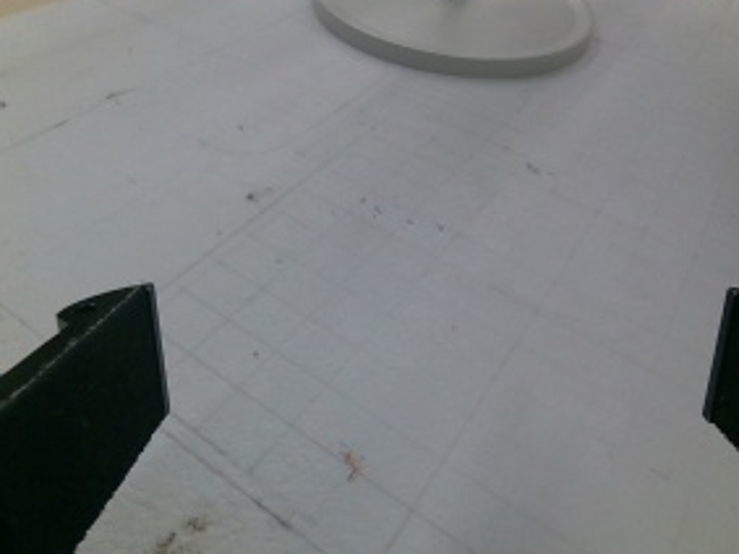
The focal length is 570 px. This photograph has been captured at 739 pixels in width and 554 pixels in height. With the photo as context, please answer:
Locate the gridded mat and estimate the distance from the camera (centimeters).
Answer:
[413,265], 24.4 centimeters

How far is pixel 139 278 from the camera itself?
0.741 ft

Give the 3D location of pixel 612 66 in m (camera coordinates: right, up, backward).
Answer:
(0.171, 0.148, -0.395)

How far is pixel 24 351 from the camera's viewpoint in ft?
0.649

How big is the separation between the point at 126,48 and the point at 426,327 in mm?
275

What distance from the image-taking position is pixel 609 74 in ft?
1.267

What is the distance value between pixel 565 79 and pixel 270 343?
0.925 feet

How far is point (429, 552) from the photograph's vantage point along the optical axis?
0.532 feet

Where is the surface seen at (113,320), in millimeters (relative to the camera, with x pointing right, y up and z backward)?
(-37, -6, -81)

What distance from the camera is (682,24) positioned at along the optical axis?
0.464m

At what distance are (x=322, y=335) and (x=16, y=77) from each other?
25.2 centimetres

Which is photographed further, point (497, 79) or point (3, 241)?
point (497, 79)

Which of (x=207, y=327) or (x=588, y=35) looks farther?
(x=588, y=35)

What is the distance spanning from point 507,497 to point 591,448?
0.036 m

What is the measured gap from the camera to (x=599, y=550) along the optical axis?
0.166 m

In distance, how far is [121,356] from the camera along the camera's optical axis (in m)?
0.083

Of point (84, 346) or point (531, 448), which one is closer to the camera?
point (84, 346)

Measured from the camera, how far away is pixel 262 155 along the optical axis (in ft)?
0.949
